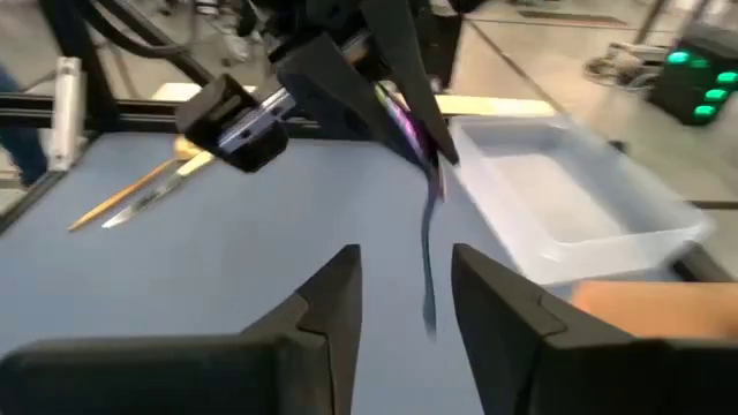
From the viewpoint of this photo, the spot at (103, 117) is 21.1 inches away.
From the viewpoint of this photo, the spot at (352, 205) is 17.9 inches away.
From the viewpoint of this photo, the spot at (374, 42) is 6.7 inches away.
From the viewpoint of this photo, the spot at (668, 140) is 97.6 inches away.
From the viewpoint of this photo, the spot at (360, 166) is 20.5 inches away.
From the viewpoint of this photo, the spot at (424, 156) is 6.2 inches away.
